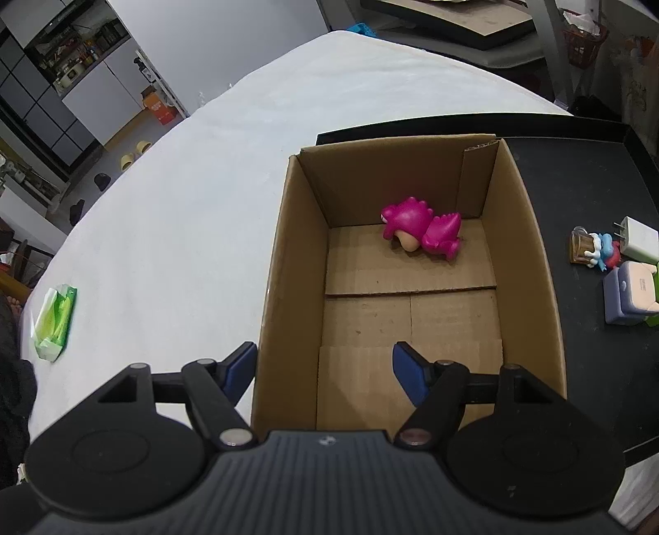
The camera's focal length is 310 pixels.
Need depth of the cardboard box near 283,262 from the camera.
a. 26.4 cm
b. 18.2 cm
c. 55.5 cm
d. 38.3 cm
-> b
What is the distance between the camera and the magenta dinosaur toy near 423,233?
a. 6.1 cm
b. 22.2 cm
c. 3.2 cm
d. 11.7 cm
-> b
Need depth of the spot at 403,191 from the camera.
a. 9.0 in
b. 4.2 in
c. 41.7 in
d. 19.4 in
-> a
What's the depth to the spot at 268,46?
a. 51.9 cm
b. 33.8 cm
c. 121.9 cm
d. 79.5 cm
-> c
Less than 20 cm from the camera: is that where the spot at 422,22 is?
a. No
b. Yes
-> a
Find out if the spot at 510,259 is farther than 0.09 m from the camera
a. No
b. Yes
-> b
